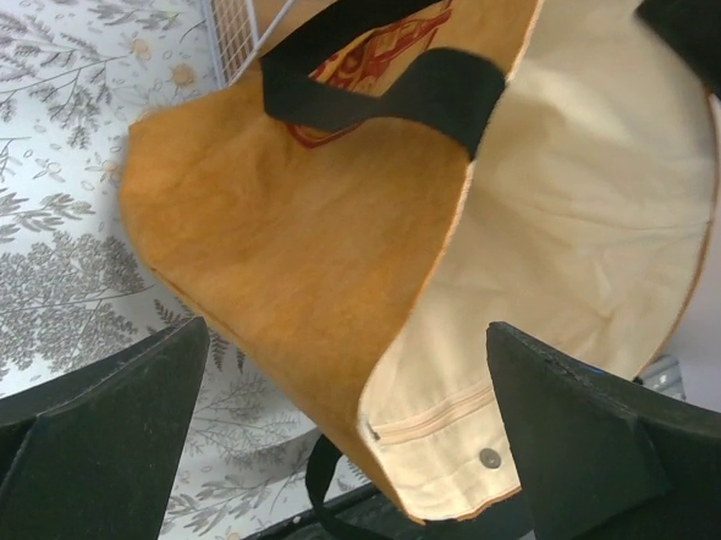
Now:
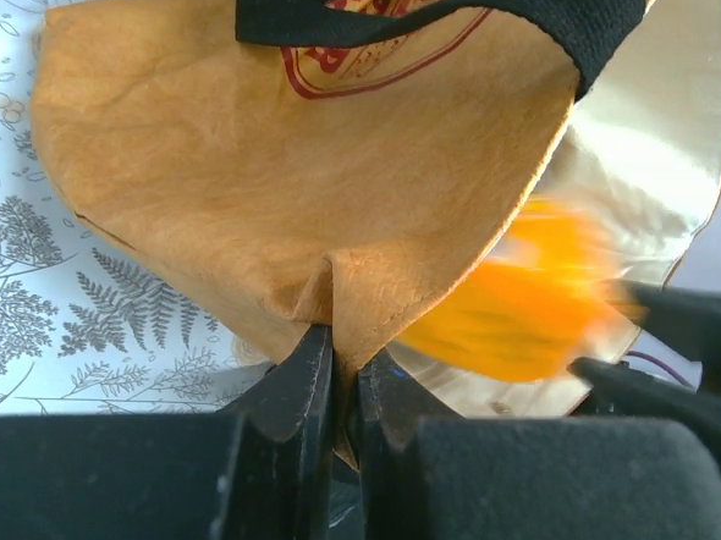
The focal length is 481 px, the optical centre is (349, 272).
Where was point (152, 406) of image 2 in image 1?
[209, 424]
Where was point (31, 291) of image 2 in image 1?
[118, 312]
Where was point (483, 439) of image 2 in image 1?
on the gripper
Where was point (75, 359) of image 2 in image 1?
hidden
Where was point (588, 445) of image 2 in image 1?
on the gripper
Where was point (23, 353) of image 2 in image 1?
hidden
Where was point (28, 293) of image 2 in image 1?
[116, 314]
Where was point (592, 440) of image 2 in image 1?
on the gripper
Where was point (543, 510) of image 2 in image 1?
on the gripper
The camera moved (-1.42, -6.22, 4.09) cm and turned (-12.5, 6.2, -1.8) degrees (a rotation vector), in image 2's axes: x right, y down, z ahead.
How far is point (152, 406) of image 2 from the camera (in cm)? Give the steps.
Same point in image 1: (209, 424)
Lens distortion: small
With the camera's turn undone = (209, 424) rotated by (12.5, -6.2, 1.8) degrees = (155, 313)
Disparity in y = 313 − 406 = -93 px
Pixels from centre = 313 − 272 = 41 px
Depth = (focal length × move down − pixels from centre × move ahead) ÷ disparity = (481 × (-6.22) − 41 × 4.09) ÷ (-93) = (-2991.82 − 167.69) ÷ (-93) = -3159.51 ÷ (-93) = 34.0 cm
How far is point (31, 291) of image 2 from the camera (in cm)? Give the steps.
Same point in image 1: (118, 312)
Lens distortion: small
With the camera's turn undone = (118, 312) rotated by (12.5, -6.2, 1.8) degrees = (48, 197)
Disparity in y = 197 − 291 = -94 px
Pixels from centre = 197 − 272 = -75 px
Depth = (focal length × move down − pixels from centre × move ahead) ÷ disparity = (481 × (-6.22) − (-75) × 4.09) ÷ (-94) = (-2991.82 − (-306.75)) ÷ (-94) = -2685.07 ÷ (-94) = 28.6 cm
